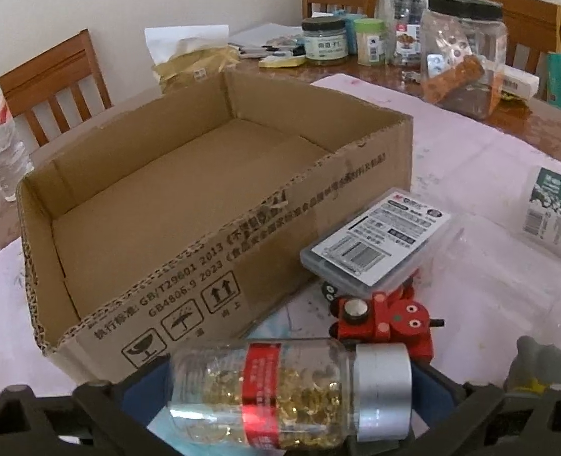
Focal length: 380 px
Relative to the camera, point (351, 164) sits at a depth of 8.2 in.
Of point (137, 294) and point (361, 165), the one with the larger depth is point (361, 165).
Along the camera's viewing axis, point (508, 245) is 9.2 in out.
